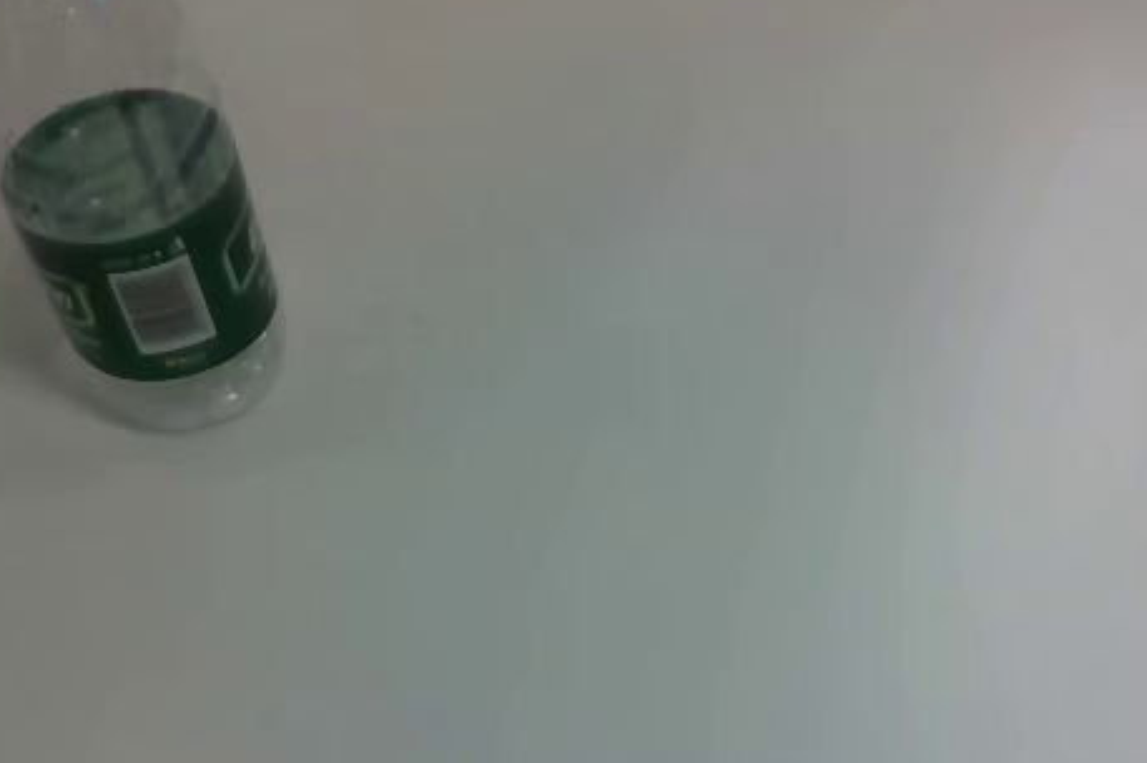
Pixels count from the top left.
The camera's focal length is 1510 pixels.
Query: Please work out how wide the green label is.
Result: 0.055 meters
